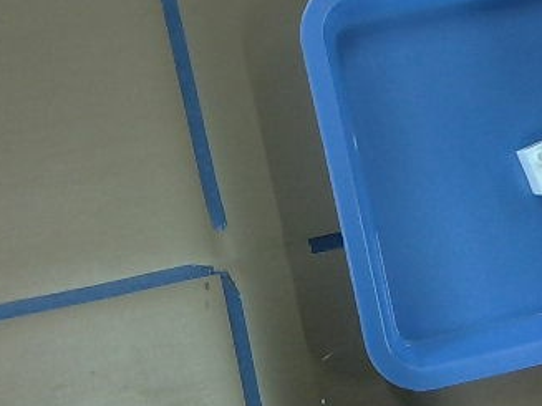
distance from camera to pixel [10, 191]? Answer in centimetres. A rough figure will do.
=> Around 51 centimetres.
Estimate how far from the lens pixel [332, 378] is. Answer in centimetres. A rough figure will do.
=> Around 51 centimetres.
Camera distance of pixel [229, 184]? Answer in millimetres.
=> Around 507 millimetres.
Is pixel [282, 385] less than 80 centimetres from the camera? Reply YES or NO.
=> YES.
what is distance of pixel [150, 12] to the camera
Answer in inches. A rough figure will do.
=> Around 20 inches.
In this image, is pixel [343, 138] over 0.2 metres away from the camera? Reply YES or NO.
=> YES.
